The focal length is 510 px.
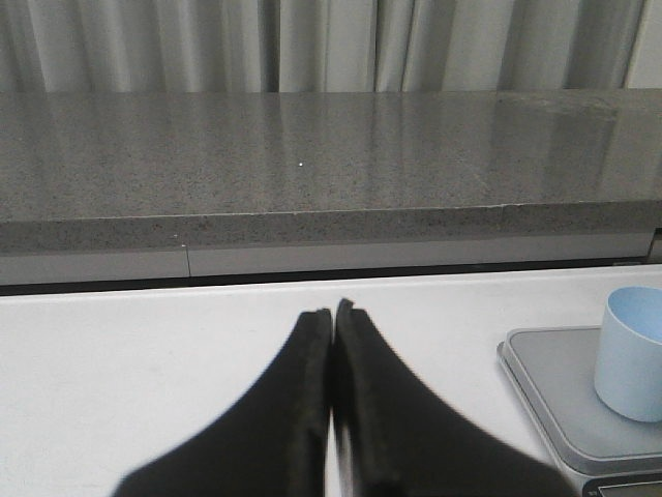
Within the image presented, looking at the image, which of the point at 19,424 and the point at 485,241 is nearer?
the point at 19,424

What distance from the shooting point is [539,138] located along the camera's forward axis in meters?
0.844

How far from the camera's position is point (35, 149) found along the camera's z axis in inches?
29.99

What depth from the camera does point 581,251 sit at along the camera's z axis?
0.660m

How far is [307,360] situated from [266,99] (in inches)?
40.58

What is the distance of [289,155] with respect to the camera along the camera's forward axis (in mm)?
753

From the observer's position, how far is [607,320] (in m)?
0.386

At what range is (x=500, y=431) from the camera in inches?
16.79

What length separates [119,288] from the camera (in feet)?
1.991

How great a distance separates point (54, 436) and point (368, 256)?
367 mm

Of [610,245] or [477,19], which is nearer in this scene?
[610,245]

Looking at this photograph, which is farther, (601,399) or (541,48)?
(541,48)

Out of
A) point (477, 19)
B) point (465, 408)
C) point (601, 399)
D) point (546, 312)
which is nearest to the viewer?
point (601, 399)

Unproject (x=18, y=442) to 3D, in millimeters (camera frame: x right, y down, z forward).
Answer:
(-252, 174, 410)

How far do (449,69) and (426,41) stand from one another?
105mm

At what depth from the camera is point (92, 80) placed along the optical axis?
111.8 cm

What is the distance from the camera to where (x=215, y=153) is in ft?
2.489

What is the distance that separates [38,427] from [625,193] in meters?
0.677

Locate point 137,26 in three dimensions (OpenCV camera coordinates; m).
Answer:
(-0.406, -0.414, 1.065)

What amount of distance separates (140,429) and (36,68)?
3.104ft

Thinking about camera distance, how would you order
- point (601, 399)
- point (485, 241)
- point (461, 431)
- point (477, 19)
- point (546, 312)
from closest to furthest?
point (461, 431) → point (601, 399) → point (546, 312) → point (485, 241) → point (477, 19)

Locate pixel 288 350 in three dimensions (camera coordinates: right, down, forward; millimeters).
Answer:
(-9, 25, 101)

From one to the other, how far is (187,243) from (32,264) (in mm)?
175
